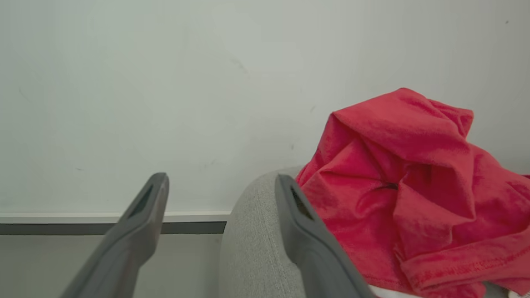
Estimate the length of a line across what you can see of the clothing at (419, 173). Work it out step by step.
Physical span ≈ 15.8 cm
Edge pixels: (367, 100), (500, 285)
Apparent span = sqrt((500 - 367)^2 + (285 - 100)^2) = 228 px
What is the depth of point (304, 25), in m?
0.488
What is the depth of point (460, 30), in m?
0.499
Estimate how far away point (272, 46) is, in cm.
50.2
